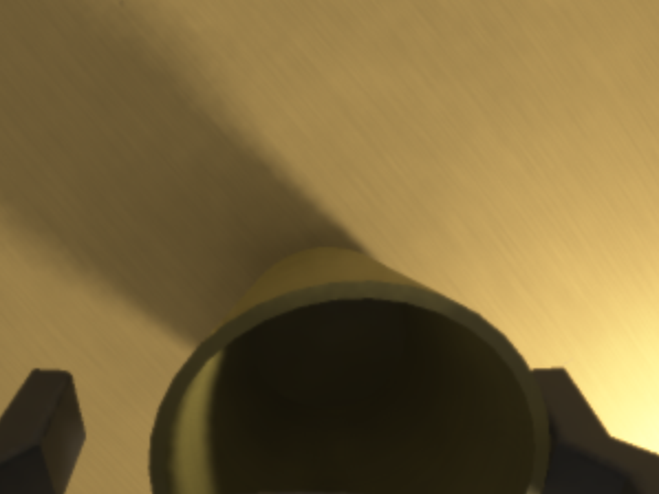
the cup at (353, 398) depth from viewpoint - 8in
d(the cup at (353, 398), the point at (620, 329)) - 4in
the point at (620, 329) observed depth - 8in
the point at (404, 144) distance to camera - 8in
distance camera to the point at (433, 459) - 6in
